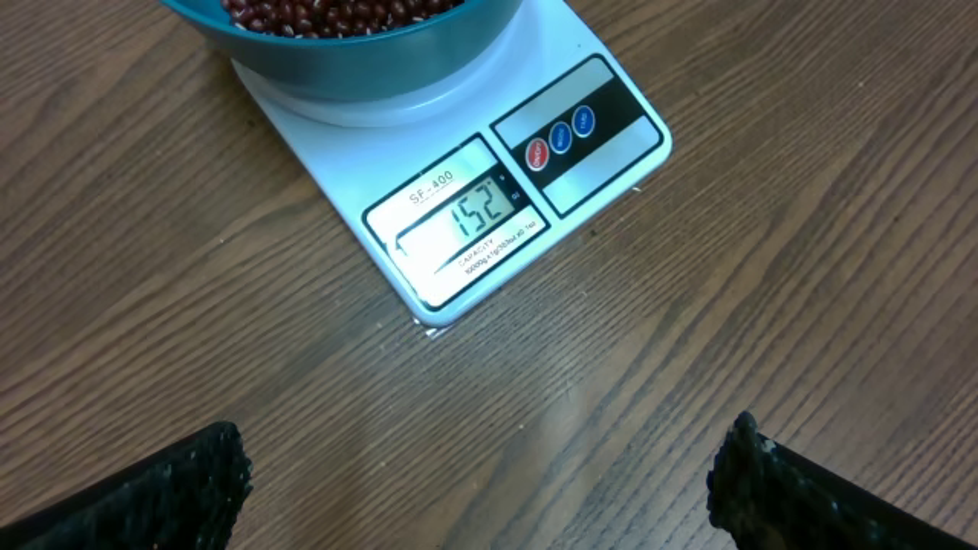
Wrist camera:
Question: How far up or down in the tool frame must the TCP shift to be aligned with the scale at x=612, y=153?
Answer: Move the gripper 2.1 cm up.

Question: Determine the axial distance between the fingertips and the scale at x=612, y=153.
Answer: Still 16.8 cm.

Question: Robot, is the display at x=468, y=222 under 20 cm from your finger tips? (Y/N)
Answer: Y

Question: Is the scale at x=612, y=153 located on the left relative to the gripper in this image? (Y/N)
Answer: N

